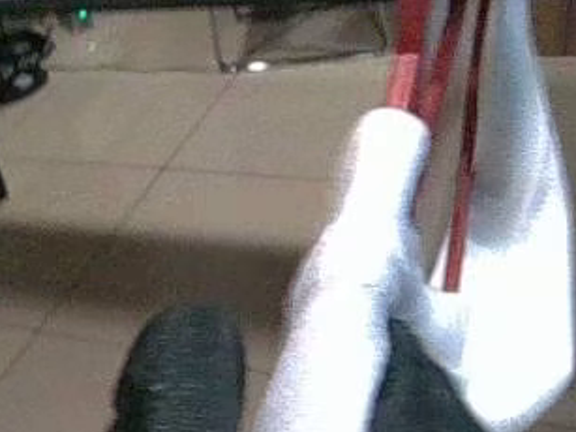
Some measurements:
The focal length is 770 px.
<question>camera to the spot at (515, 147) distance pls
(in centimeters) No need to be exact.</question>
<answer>20 centimeters</answer>
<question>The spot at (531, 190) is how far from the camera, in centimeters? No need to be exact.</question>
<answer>21 centimeters</answer>
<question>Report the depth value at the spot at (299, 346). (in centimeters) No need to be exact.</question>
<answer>8 centimeters</answer>
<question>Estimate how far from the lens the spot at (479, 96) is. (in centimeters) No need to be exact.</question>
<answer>20 centimeters</answer>
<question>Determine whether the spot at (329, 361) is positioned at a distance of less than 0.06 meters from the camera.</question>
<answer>nope</answer>
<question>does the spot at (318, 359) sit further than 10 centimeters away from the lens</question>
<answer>nope</answer>
